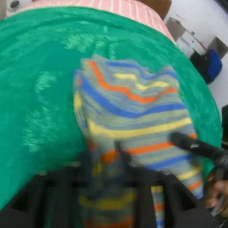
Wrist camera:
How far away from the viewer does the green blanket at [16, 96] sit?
79 millimeters
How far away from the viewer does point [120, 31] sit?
246 millimeters
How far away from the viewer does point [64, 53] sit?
129 millimeters
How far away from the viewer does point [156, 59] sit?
228 millimeters
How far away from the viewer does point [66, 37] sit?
150 millimeters
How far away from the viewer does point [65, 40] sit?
146 millimeters
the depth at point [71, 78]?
115 millimeters
